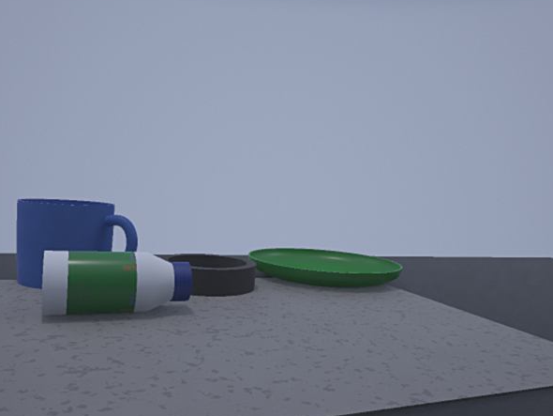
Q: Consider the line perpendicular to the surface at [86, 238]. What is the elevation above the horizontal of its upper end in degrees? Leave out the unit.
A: 1
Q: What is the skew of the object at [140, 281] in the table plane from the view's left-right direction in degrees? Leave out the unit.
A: 24
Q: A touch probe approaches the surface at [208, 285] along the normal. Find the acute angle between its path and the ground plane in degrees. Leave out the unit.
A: 0
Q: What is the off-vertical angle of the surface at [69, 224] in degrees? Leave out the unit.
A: 0
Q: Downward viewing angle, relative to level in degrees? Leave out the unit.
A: 2
